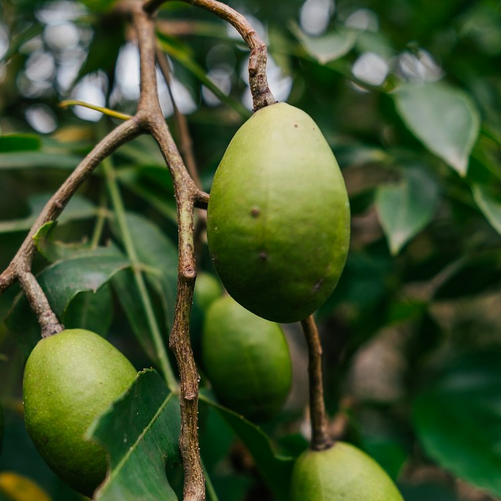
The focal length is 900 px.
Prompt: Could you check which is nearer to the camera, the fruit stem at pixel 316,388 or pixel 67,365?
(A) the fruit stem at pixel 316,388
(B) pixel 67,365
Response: B

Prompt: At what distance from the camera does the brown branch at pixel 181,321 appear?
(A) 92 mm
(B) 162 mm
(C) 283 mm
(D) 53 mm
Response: C

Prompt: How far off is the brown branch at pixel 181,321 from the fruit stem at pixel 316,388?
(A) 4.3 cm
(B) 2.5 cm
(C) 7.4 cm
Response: C

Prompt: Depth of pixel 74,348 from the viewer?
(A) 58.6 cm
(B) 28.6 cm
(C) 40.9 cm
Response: B

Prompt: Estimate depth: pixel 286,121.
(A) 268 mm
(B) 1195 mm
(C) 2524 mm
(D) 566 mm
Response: A

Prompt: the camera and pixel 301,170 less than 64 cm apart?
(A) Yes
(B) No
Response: A

